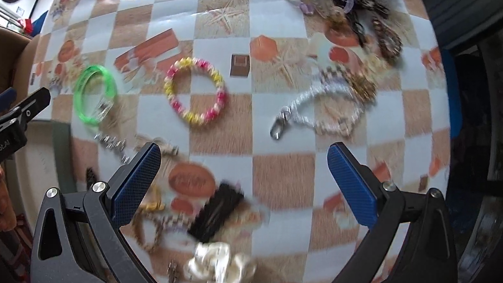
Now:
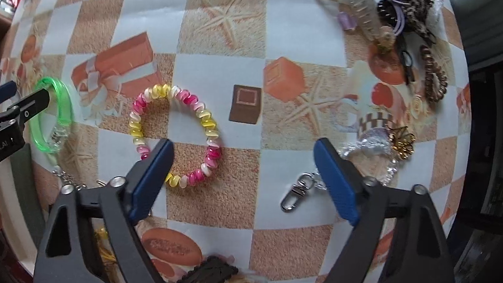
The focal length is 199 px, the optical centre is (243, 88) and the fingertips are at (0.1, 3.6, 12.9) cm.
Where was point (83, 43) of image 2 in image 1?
[122, 40]
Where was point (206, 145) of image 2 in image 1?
[216, 93]
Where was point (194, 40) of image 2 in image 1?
[204, 30]
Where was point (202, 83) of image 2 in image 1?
[211, 55]
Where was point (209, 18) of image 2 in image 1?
[213, 16]
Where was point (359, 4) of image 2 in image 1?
out of view
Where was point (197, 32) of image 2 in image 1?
[206, 25]
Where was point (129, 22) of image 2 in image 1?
[158, 23]
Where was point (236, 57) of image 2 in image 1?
[232, 37]
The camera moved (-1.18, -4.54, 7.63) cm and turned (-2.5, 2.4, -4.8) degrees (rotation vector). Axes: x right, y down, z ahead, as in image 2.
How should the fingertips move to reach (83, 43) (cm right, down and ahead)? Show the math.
Match in image 1: (122, 40)
Lens distortion: too large to triangulate
Depth by eye: about 14.2 cm
Right of the camera: about -15.6 cm
Down from the camera: about -4.3 cm
From the fingertips = (right, down, depth) - fingertips = (-15.6, -4.3, 14.2) - (0.1, 3.6, 12.9) = (-15.7, -7.9, 1.3) cm
Between the fingers? no
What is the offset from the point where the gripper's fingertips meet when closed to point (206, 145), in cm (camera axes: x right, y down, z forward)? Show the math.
Match in image 1: (216, 93)
Lens distortion: small
Without the rotation = (216, 93) rotated by (2.5, -2.4, 4.8) degrees = (208, 82)
Disparity in y = 82 - 145 = -63 px
Pixels from centre = 82 - 88 = -6 px
Depth = (focal length * move down - pixels from centre * move ahead) / disparity = (199 * (-4.54) - (-6) * 7.63) / (-63) = (-903.46 - (-45.78)) / (-63) = -857.68 / (-63) = 13.6 cm
Right of the camera: about -2.7 cm
Down from the camera: about 4.1 cm
From the fingertips = (right, down, depth) - fingertips = (-2.7, 4.1, 13.6) - (0.1, 3.6, 12.9) = (-2.8, 0.5, 0.7) cm
Between the fingers? maybe
